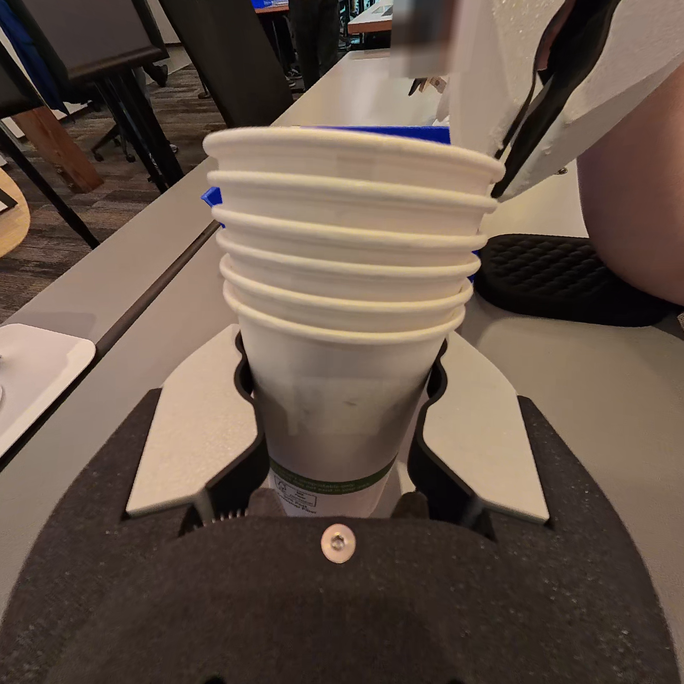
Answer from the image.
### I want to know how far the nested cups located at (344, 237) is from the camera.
62 millimeters.

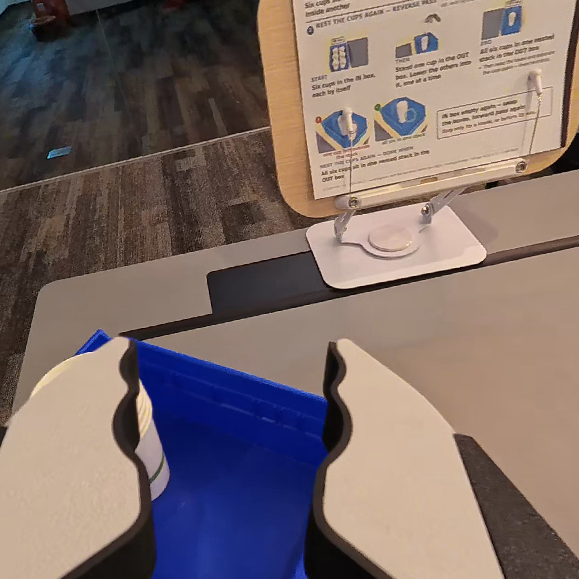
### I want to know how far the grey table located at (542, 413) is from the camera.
473 millimeters.

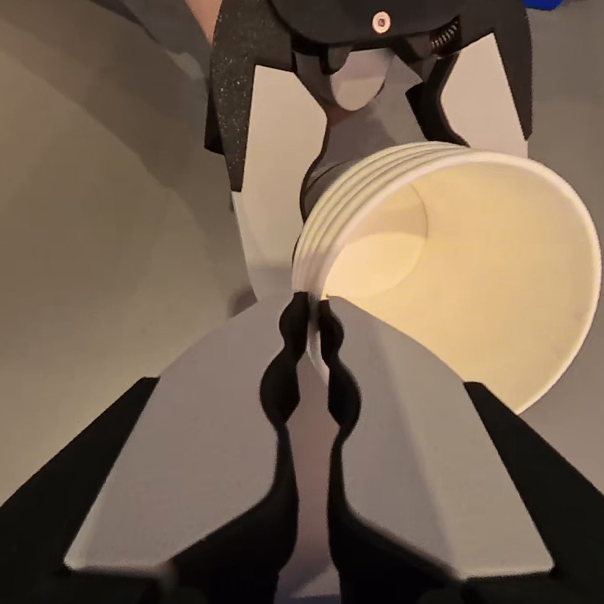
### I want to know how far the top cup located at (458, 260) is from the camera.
187 millimeters.

